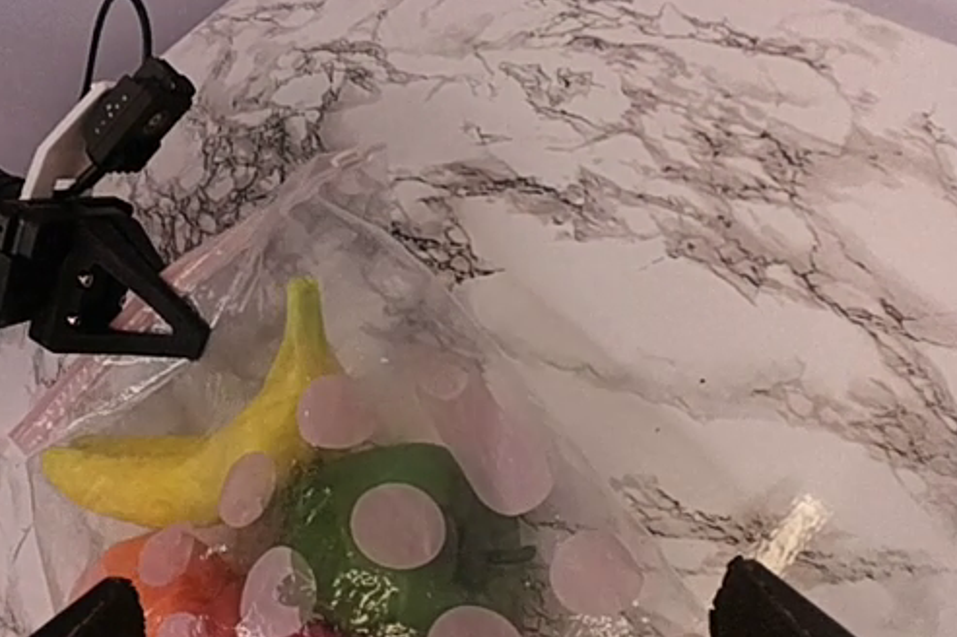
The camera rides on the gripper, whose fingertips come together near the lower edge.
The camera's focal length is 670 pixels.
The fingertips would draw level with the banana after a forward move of 5.2in.
